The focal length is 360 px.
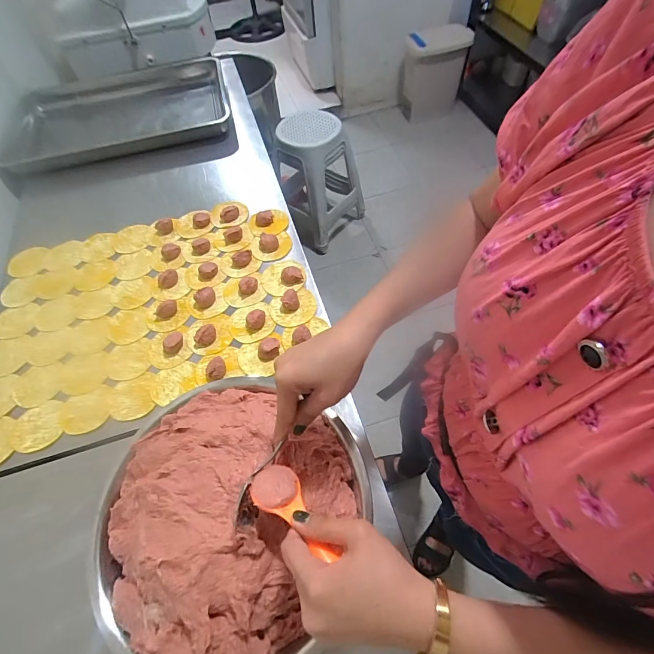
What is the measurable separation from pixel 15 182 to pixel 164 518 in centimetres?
99.7

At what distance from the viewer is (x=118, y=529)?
346mm

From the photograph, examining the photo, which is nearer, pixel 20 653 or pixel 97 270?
pixel 20 653

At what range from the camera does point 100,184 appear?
3.017 feet

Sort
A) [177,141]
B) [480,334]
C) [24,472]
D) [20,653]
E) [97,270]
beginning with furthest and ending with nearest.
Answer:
[177,141]
[97,270]
[24,472]
[20,653]
[480,334]

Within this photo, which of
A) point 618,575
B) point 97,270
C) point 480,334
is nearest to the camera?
point 618,575

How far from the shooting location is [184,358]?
23.86 inches

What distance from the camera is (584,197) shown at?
188 mm

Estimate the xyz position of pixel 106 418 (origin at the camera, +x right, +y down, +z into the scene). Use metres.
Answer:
(-0.343, 0.142, 0.557)

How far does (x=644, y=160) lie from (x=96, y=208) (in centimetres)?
115.3

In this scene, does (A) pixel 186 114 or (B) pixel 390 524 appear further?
(A) pixel 186 114

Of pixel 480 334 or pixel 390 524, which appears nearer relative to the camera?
pixel 480 334

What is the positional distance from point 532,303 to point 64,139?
1.524 metres

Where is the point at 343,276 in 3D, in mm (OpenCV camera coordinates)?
(78, -236, 1688)

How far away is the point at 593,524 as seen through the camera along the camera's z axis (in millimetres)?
177

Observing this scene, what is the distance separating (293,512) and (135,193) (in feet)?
3.180

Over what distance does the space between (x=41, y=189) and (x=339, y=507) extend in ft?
3.531

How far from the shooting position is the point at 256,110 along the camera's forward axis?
155.9 centimetres

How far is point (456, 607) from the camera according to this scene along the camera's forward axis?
0.254 m

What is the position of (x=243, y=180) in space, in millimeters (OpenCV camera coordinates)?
(-231, -405, 989)

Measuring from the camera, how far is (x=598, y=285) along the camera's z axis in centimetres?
17.6

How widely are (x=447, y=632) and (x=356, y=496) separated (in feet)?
0.488

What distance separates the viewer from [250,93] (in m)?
1.441
